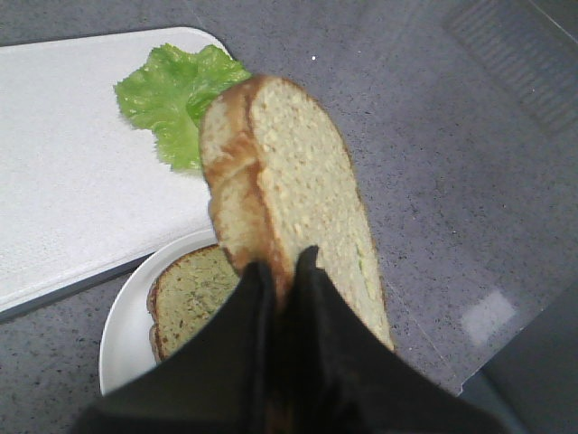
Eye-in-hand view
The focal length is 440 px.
### Work out how far the surface at x=246, y=253 is from the surface at x=462, y=186. Use a full sentence.
distance from the surface at x=246, y=253 to the surface at x=462, y=186 is roughly 434 mm

### I'd like the distance from the camera to the surface at x=462, y=186. Use a full sentence.
The range from the camera to the surface at x=462, y=186 is 499 mm.

### Is the surface at x=526, y=268 nearer the camera than the surface at x=546, y=29 is? Yes or no?
Yes

